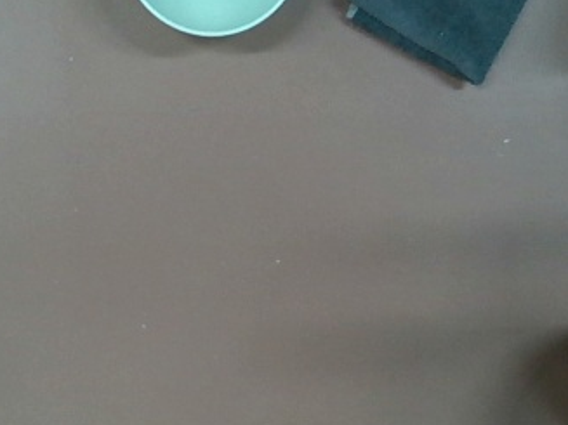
**Say whether the surface at x=247, y=40 is located less than 20 centimeters from the camera that shot this.**
no

**Distance of the surface at x=244, y=300 from the lens, in cm?**
approximately 53.3 centimeters

**What distance separates the surface at x=563, y=418 from the camera, in cm?**
approximately 58.4 centimeters

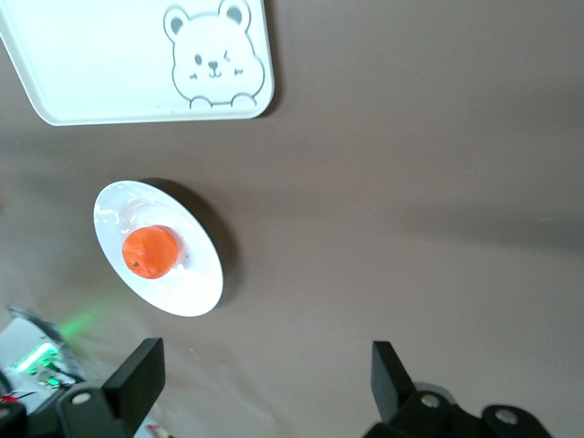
**Say whether the surface at x=209, y=292 is located less than 30 centimeters from the camera that shot this.**
no

**Distance of the surface at x=23, y=338 from the lens, in cm?**
approximately 89.1 centimeters

**What distance separates the surface at x=122, y=392 from the camera, in cm?**
approximately 11.4 centimeters

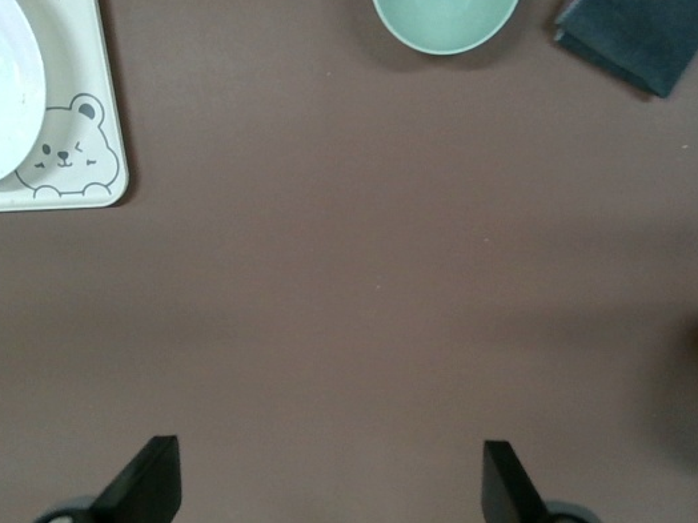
**Say whether the surface at x=59, y=378 is located less than 100 centimeters from the camera that shot this.**
yes

**Distance of the surface at x=438, y=171 from the lens, in cm?**
approximately 49.3 centimeters

**What distance separates the surface at x=175, y=148 from the camera, in cm?**
approximately 52.3 centimeters

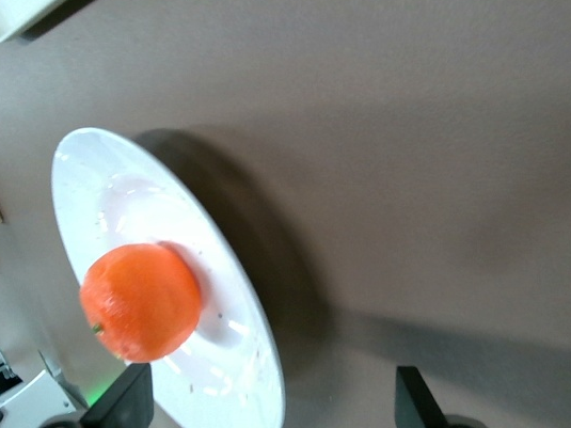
**Say whether the surface at x=47, y=307 is located less than 40 centimeters from the camera that shot this.**
no

**Distance of the surface at x=197, y=350 from the lens, in cm?**
approximately 30.3 centimeters

**What distance separates the surface at x=488, y=238 from the camera, in cm?**
approximately 13.6 centimeters

